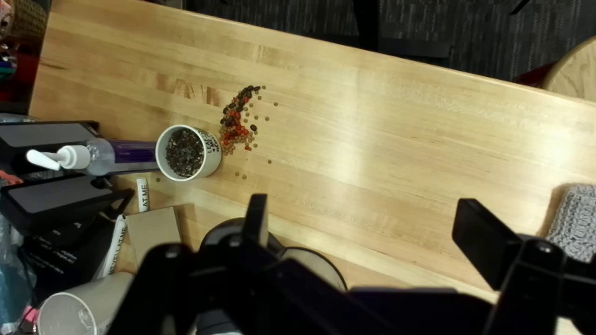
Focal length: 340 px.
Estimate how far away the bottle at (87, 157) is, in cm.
43.0
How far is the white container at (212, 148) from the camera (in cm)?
47.9
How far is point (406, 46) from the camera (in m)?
1.19
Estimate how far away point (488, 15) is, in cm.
115.1
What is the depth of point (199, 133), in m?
0.48
